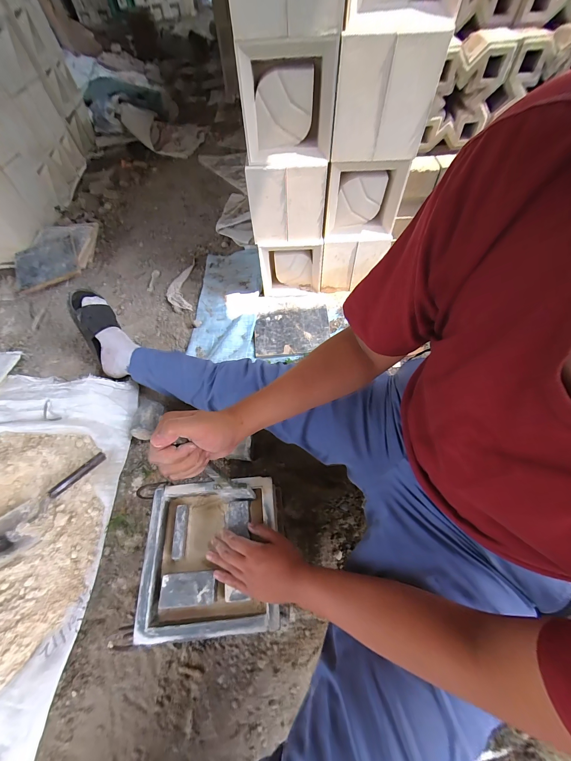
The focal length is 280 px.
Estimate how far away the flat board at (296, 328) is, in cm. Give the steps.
Edge pixels: (254, 335), (330, 329)
Physical size ≈ 25.8 cm
Apparent size = √((330 - 254)² + (335 - 329)²) = 76 px
Depth = focal length · physical size / apparent size = 280 · 25.8 / 76 = 95.1 cm
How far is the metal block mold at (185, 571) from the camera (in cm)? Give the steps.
Edge pixels: (205, 481), (205, 639)
Physical size ≈ 30.3 cm
Apparent size = 639 - 481 = 158 px
Depth = focal length · physical size / apparent size = 280 · 30.3 / 158 = 53.7 cm
